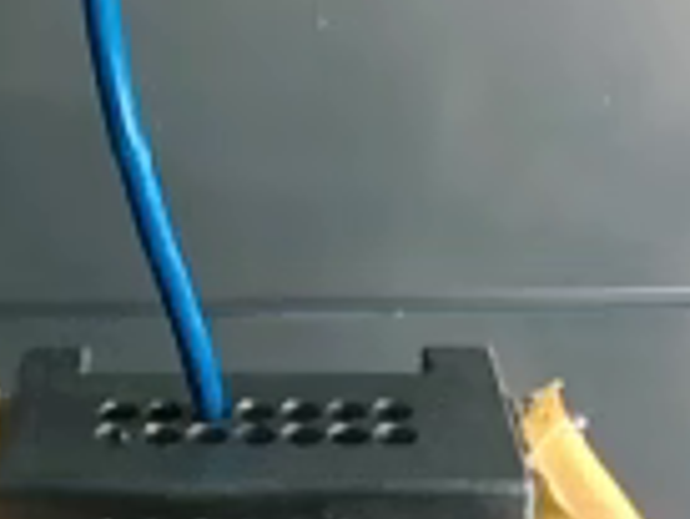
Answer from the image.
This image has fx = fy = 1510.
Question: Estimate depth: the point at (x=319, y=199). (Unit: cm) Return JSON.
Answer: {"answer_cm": 28.5}

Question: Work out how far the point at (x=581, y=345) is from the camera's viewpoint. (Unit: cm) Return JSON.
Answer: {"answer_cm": 29.1}

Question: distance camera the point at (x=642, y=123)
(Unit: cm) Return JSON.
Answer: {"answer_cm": 28.1}

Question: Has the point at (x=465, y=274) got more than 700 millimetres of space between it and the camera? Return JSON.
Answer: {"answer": false}

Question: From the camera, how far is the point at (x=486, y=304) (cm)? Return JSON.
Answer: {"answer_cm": 29.0}

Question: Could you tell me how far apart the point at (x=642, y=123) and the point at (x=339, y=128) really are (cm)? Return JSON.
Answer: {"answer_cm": 5.5}

